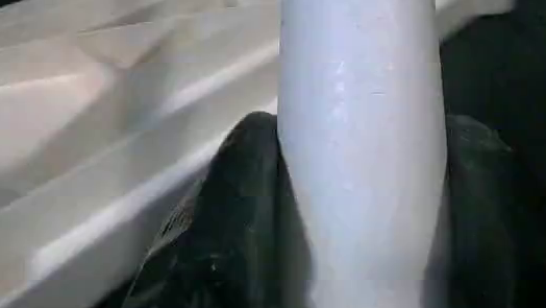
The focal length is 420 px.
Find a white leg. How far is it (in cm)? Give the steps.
Position in the image: (358, 87)
Edges: (278, 96), (442, 96)
Size in the image = 442 − 278 = 164 px
Real size ≈ 3.7 cm
Depth = focal length × real size ÷ size in the image = 420 × 3.7 ÷ 164 = 9.5 cm
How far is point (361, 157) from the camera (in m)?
0.084
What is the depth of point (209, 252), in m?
0.062
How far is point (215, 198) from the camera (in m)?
0.073
